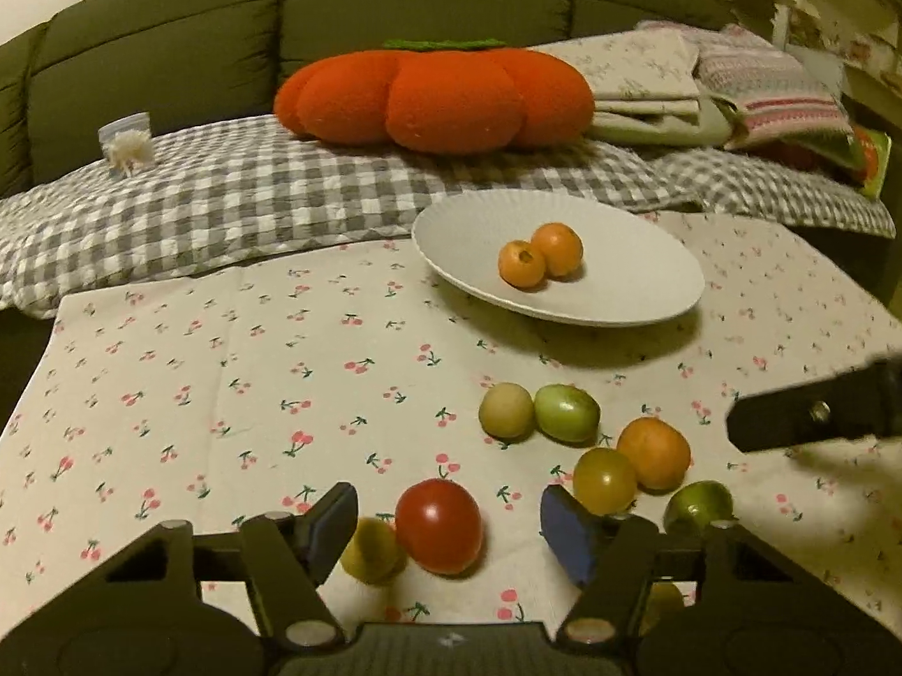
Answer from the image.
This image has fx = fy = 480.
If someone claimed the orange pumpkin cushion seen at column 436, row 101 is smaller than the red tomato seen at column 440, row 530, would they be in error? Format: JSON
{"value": "yes"}
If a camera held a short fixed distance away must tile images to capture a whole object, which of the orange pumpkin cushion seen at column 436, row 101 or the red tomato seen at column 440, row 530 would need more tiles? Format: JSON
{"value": "the orange pumpkin cushion"}
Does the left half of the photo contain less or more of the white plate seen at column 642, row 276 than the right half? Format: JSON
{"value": "less"}
